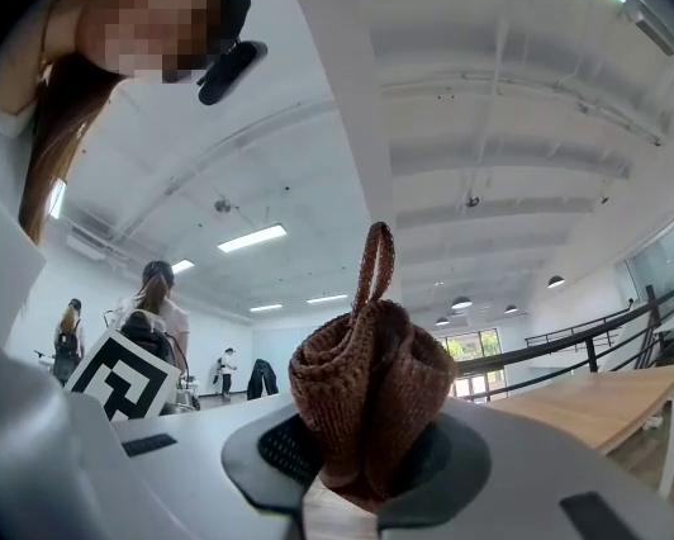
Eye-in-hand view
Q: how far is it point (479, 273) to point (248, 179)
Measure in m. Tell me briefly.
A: About 6.83 meters, straight-line.
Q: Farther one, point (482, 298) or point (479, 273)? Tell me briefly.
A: point (482, 298)
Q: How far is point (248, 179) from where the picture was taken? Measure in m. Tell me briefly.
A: Estimated at 2.99 meters.
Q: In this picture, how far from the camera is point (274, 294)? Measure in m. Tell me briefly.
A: Around 7.09 meters.
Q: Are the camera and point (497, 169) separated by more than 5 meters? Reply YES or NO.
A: NO
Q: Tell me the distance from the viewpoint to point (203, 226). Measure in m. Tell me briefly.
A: Maybe 3.85 meters.
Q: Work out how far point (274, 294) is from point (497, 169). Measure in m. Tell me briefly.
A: Close to 7.35 meters.
